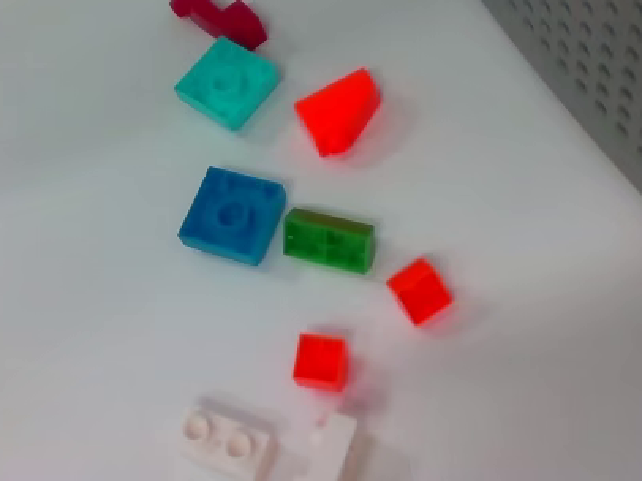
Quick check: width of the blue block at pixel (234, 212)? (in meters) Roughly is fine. roughly 0.03 meters
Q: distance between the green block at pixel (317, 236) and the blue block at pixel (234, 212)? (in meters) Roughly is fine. About 0.03 meters apart.
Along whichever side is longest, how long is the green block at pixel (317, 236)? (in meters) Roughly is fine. I'd put the green block at pixel (317, 236) at 0.03 meters.
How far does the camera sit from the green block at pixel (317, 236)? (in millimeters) Around 346 millimeters.
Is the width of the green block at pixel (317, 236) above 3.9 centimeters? No
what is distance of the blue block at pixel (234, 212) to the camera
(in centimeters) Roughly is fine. 36 centimeters from the camera.
